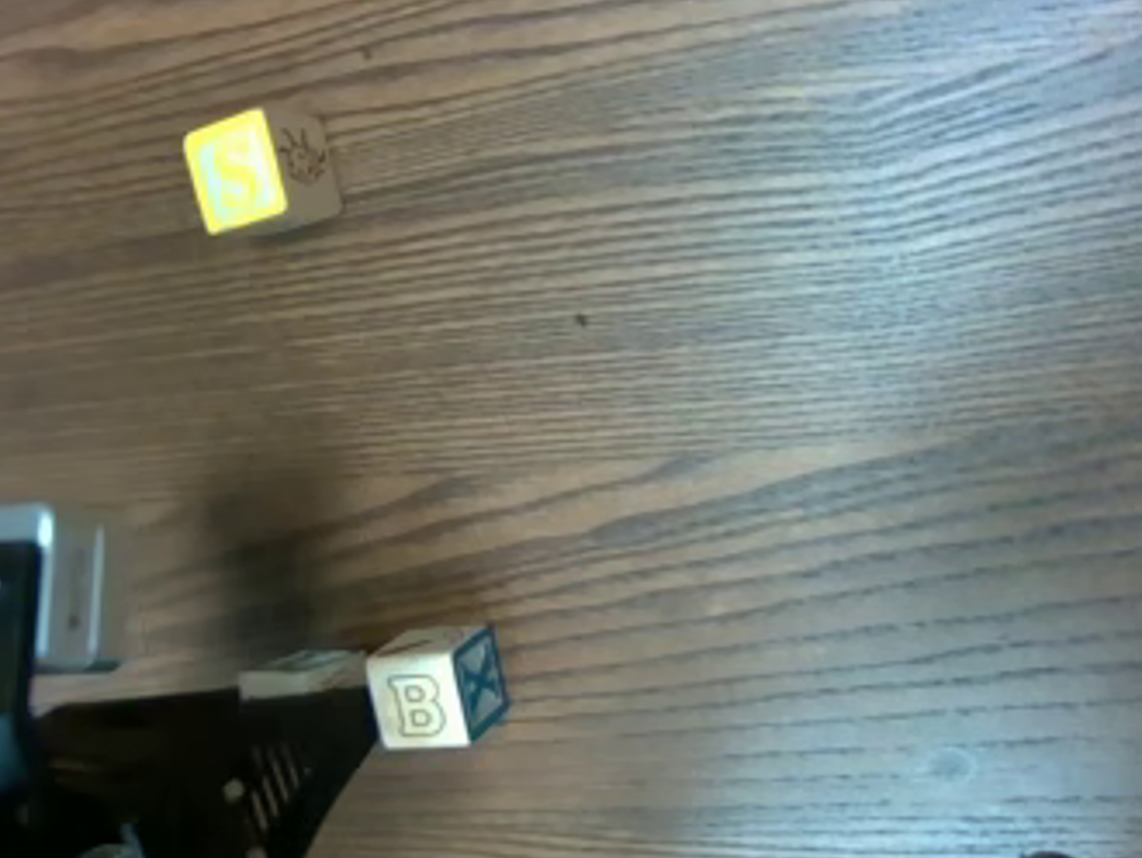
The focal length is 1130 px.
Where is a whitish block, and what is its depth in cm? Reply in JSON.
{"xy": [437, 665], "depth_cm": 33.2}
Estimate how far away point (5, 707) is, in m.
0.255
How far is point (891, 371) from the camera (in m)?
0.298
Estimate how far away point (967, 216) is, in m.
0.284
